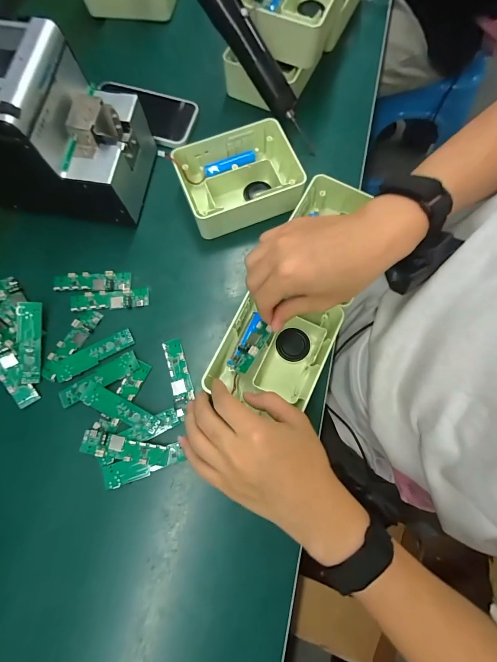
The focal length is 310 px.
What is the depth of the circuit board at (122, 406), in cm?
33.7
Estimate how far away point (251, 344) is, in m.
0.307
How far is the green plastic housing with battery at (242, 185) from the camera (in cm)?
39.2
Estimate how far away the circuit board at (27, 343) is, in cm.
35.1
